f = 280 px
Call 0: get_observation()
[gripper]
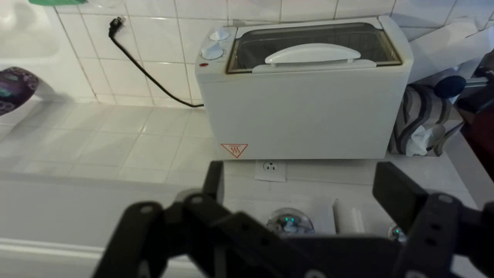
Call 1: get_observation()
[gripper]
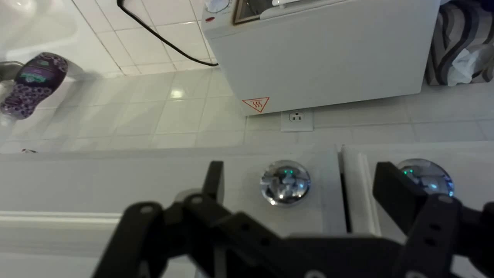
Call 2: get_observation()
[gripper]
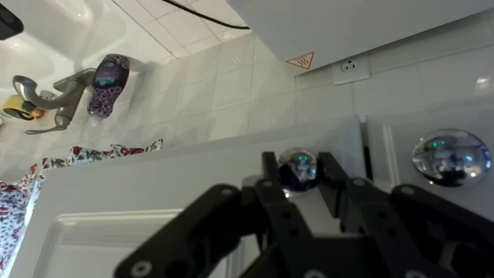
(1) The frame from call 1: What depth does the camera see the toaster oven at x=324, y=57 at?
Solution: The camera is 49.0 centimetres from the toaster oven at x=324, y=57.
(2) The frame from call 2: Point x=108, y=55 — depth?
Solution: 91.2 centimetres, roughly.
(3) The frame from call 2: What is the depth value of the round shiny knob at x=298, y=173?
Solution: Approximately 17.0 centimetres.
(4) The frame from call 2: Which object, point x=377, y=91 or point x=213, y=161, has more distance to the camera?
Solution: Point x=377, y=91, by depth.
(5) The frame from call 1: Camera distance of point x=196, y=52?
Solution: I'd say 76.0 centimetres.
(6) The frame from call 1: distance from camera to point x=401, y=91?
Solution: Its depth is about 54.2 centimetres.
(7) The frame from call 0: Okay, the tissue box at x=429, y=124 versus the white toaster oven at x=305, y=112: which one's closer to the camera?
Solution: The white toaster oven is closest.
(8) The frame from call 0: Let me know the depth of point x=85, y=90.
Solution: Approximately 80.2 centimetres.
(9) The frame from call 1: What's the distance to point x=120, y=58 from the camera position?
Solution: 80.3 centimetres, roughly.
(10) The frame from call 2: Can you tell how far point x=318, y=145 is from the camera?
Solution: Roughly 18.8 centimetres from the viewpoint.
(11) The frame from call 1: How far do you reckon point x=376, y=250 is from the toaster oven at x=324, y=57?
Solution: Approximately 44.7 centimetres.
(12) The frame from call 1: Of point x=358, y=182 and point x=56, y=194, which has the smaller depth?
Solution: It looks like point x=358, y=182 is nearer.
